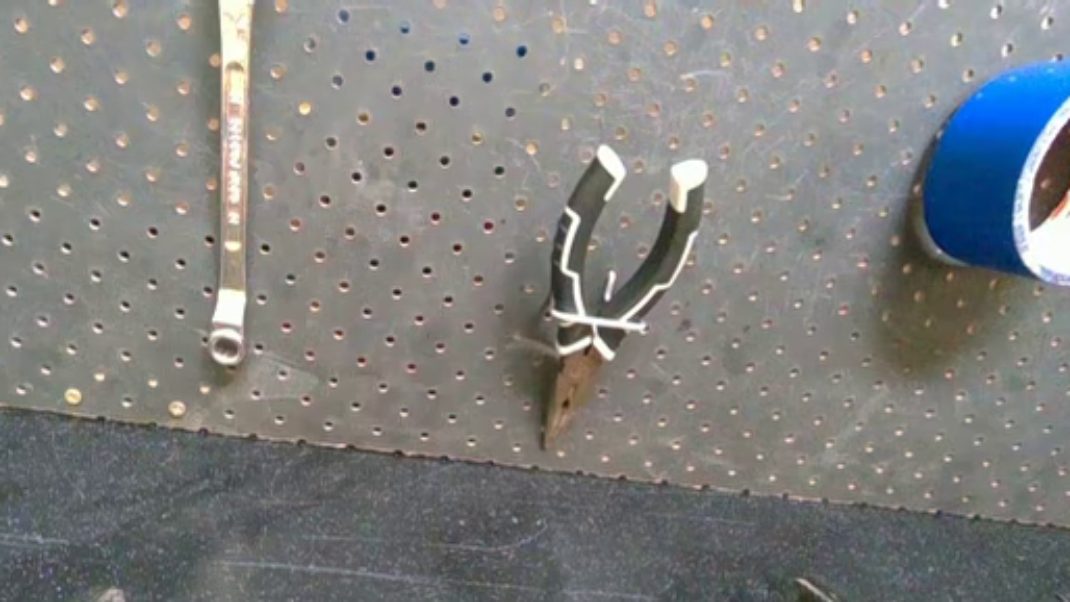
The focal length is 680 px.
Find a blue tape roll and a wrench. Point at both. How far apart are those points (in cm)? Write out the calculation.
Blue tape roll: pixel (1029, 169), depth ≈ 28.4 cm
Wrench: pixel (230, 178), depth ≈ 30.3 cm
Gap in the image plane ≈ 34.5 cm
Depth gap = 30.3 − 28.4 = 1.9 cm
Distance = √(gap in the image plane² + depth gap²) = √(34.5² + 1.9²) = 34.6 cm
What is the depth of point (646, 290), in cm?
29.9
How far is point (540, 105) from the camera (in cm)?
30.3
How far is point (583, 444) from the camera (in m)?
0.380
